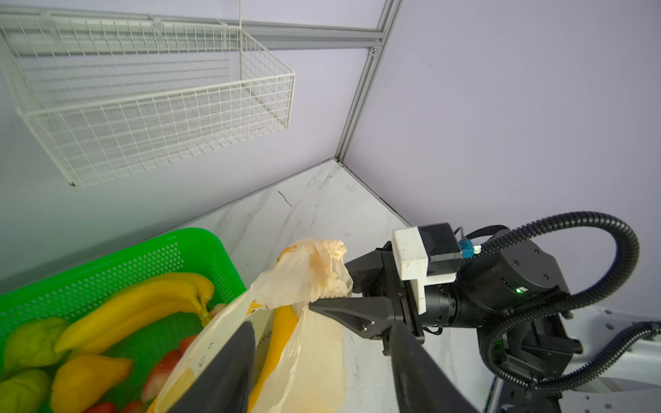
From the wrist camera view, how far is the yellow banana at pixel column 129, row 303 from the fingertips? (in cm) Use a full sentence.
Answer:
Right now, the yellow banana at pixel column 129, row 303 is 43.4 cm from the gripper tips.
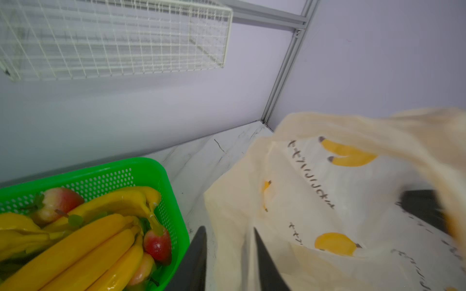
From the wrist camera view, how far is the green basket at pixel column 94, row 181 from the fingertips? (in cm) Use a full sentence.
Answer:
Right now, the green basket is 38.5 cm from the gripper tips.
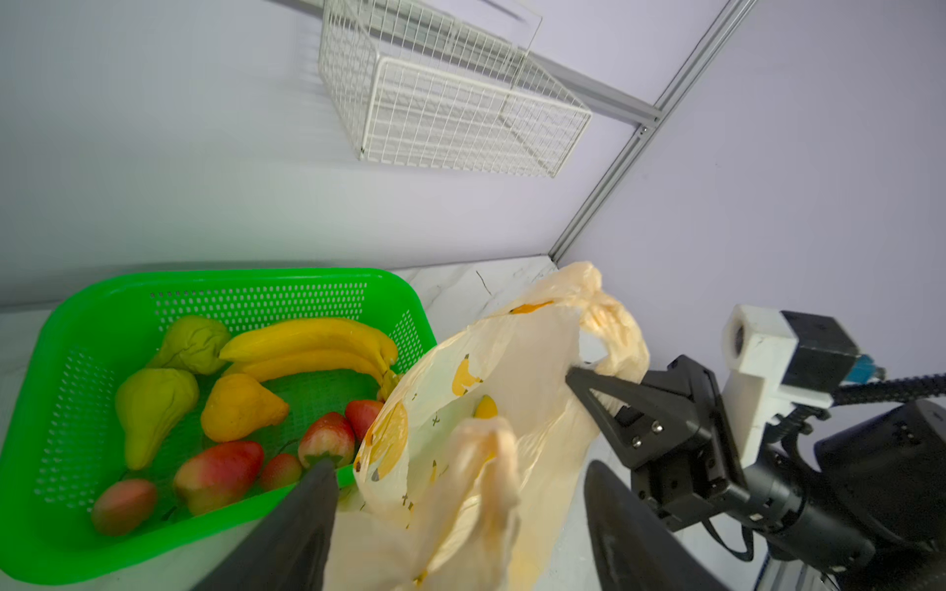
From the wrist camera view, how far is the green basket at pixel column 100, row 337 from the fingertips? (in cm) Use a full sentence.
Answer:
Right now, the green basket is 44.4 cm from the gripper tips.
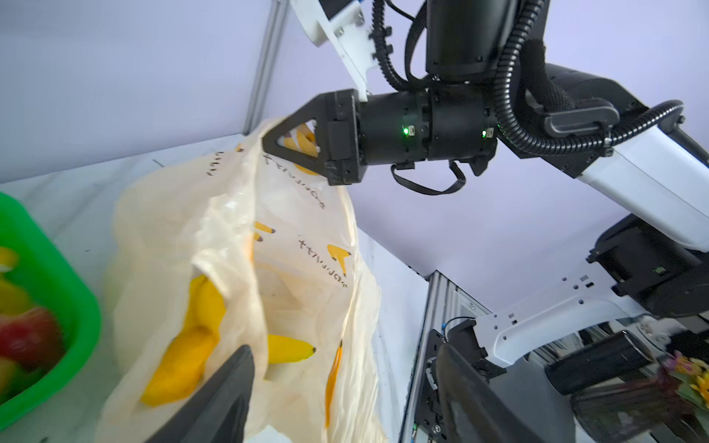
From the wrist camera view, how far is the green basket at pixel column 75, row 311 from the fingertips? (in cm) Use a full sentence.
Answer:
Right now, the green basket is 31.7 cm from the gripper tips.
